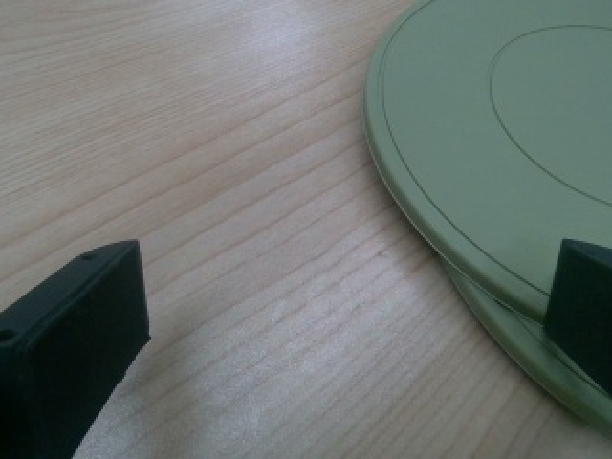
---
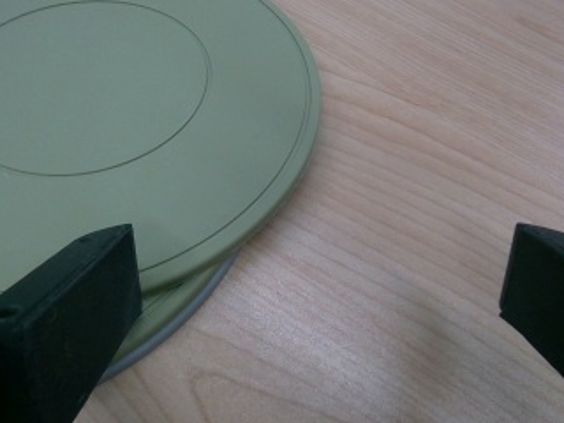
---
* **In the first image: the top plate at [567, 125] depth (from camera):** 5 in
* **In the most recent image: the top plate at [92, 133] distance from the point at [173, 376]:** 3 in
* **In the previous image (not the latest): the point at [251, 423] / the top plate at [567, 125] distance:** 5 in
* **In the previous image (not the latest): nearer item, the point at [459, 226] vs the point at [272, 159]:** the point at [459, 226]
